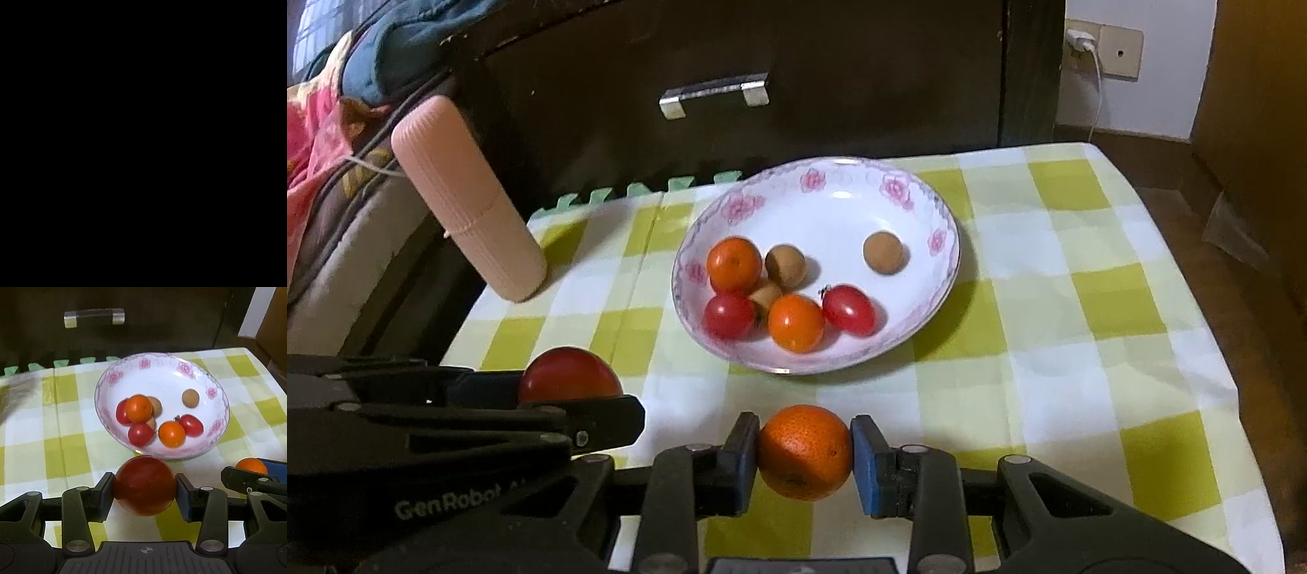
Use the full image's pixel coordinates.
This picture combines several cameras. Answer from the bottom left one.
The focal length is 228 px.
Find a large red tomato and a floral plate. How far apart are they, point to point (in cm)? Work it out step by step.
Large red tomato: at (144, 484), depth ≈ 12.9 cm
Floral plate: at (220, 397), depth ≈ 31.4 cm
Offset in the image plane ≈ 13.2 cm
Depth offset = 31.4 − 12.9 = 18.5 cm
Straight-line distance = √(offset in the image plane² + depth offset²) = √(13.2² + 18.5²) = 22.7 cm
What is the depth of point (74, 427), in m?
0.29
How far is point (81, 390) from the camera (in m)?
0.33
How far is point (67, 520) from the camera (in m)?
0.08
